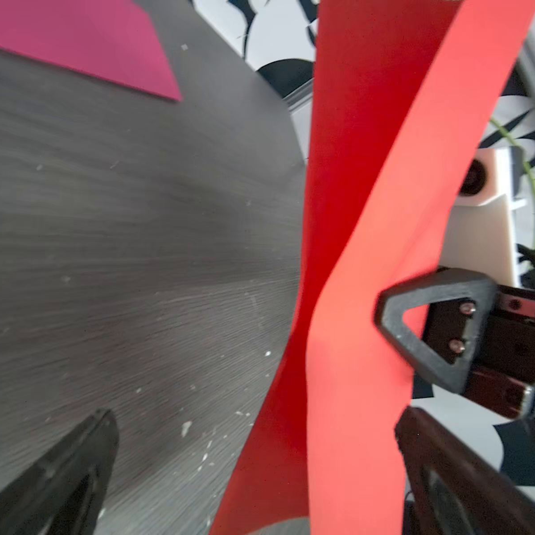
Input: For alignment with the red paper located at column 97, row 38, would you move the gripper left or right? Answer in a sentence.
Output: With respect to the fingers, the red paper located at column 97, row 38 is located on the left.
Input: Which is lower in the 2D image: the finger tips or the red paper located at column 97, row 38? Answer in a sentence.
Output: In the 2D image, the finger tips appear lower than the red paper located at column 97, row 38.
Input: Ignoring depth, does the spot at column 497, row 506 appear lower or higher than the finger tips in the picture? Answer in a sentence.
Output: The spot at column 497, row 506 is lower in the picture.
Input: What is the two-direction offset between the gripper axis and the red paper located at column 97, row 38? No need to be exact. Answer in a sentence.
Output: The in-plane displacement from the gripper axis to the red paper located at column 97, row 38 amounts to 0.14 metres left and 0.13 metres up.
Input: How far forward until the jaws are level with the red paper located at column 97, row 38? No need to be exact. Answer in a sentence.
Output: In the gripper's forward direction, the gap from the tips to the red paper located at column 97, row 38 measures 0.26 metres.
